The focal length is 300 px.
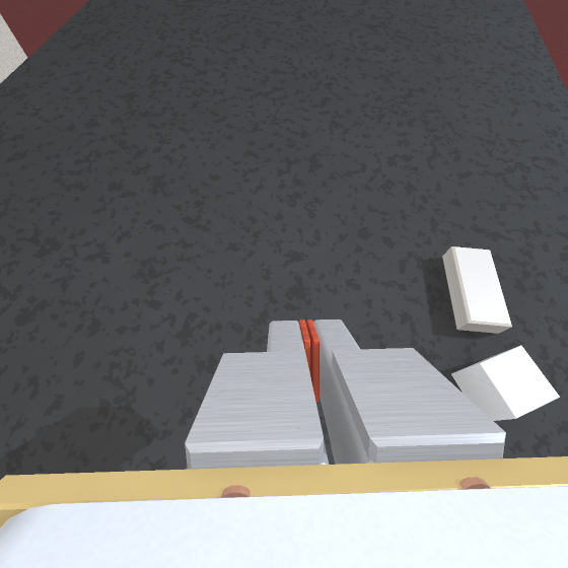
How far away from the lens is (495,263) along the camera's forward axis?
23.7 centimetres

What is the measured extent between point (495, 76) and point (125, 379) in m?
0.503

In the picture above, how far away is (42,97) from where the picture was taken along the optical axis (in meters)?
0.307

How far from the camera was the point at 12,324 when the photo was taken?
0.197 meters

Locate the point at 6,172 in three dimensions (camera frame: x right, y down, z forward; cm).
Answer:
(-23.7, -9.5, 25.8)

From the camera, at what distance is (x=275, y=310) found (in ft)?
0.688

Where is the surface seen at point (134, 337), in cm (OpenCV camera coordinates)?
(-9.7, 3.5, 19.7)

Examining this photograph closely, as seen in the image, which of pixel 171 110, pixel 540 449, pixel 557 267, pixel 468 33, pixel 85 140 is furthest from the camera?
pixel 468 33

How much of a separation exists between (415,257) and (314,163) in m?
0.125

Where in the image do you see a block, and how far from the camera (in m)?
[476, 290], 0.206 m

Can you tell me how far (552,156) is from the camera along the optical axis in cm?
30.0

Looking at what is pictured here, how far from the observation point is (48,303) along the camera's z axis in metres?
0.205

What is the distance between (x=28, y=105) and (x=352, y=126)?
324 mm

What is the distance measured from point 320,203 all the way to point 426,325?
128 mm

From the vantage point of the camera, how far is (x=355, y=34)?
15.62 inches

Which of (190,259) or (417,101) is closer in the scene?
(190,259)

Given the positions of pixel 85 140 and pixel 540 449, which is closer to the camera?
pixel 540 449

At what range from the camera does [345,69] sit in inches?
14.05
